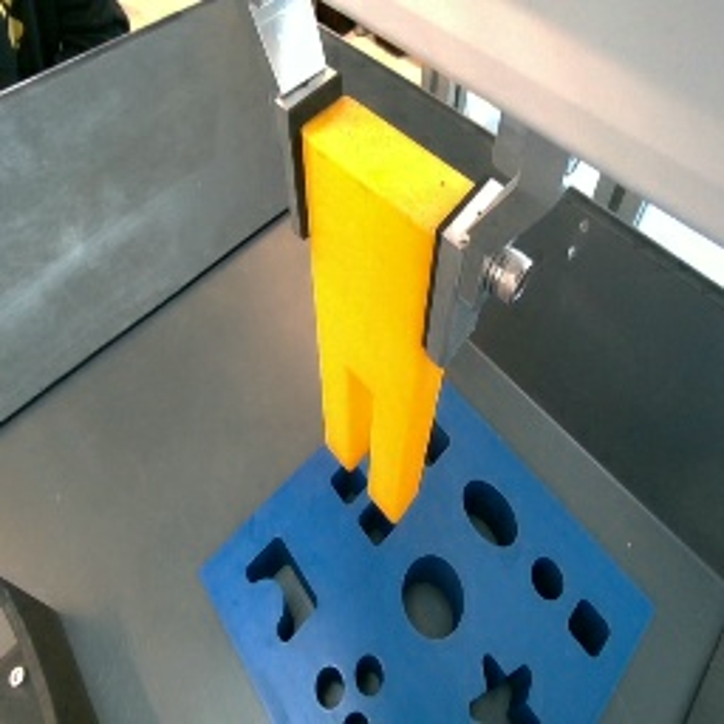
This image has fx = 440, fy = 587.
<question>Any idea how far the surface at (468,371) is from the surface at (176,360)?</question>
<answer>The distance from the surface at (468,371) to the surface at (176,360) is 301 mm.</answer>
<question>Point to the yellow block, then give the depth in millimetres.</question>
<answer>(377,298), 144 mm</answer>
